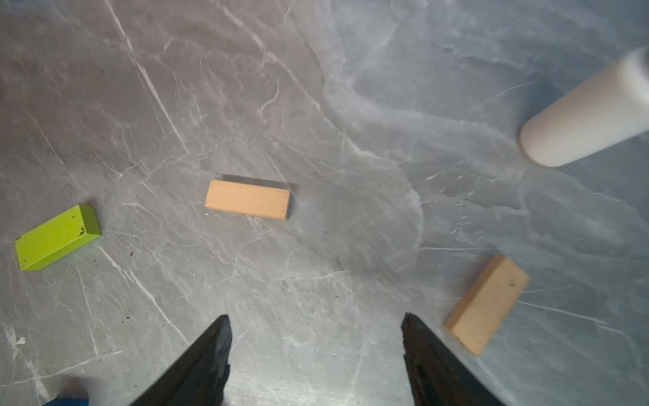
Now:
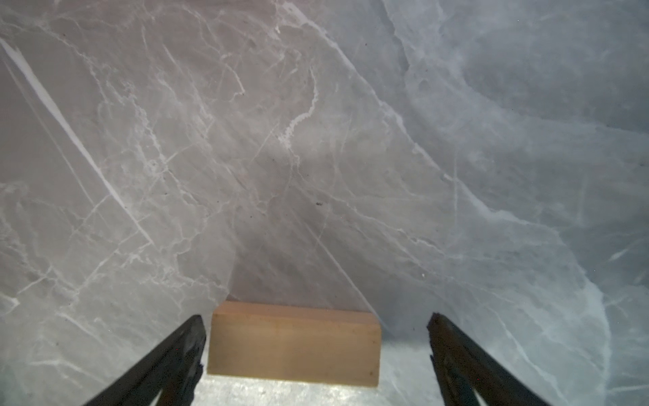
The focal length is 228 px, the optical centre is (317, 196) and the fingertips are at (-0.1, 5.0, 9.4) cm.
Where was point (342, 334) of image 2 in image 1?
[270, 192]
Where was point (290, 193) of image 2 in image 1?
[258, 135]
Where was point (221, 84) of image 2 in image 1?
[233, 86]
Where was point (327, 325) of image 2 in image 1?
[264, 187]
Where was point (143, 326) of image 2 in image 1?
[178, 191]
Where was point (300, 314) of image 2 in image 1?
[253, 185]
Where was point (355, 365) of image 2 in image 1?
[275, 206]
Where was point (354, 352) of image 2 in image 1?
[275, 200]
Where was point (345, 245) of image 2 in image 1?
[282, 161]
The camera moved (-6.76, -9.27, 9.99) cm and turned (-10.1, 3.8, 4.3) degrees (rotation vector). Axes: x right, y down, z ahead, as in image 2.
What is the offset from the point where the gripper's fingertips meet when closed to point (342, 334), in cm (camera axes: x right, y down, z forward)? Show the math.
Match in image 1: (270, 192)
Lens distortion: small
With the camera's turn undone = (270, 192) rotated by (10.1, -3.8, -4.3) degrees = (251, 155)
Shift in y = 155 - 334 = -179 px
Pixels from centre = 155 - 196 = -41 px
Depth = (focal length · move down - pixels from centre · move ahead) / shift = (228 · (-9.27) - (-41) · 9.99) / (-179) = (-2113.56 - (-409.59)) / (-179) = -1703.97 / (-179) = 9.5 cm
Right of the camera ≈ 1.1 cm
Down from the camera ≈ 5.4 cm
From the fingertips = (right, down, depth) - fingertips = (1.1, 5.4, 9.5) - (-0.1, 5.0, 9.4) = (1.2, 0.4, 0.1) cm
Between the fingers? yes
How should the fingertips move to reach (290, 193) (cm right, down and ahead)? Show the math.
Match in image 1: (258, 135)
Lens distortion: small, but non-square pixels can throw off triangulation
Estimated depth ≈ 11.8 cm
Right of the camera = (x - centre x) · depth / focal length = (290 - 317) · 11.8 / 228 = -1.4 cm
Down from the camera = (y - centre y) · depth / focal length = (193 - 196) · 11.8 / 228 = -0.2 cm
From the fingertips = (right, down, depth) - fingertips = (-1.4, -0.2, 11.8) - (-0.1, 5.0, 9.4) = (-1.3, -5.2, 2.4) cm
Between the fingers? no
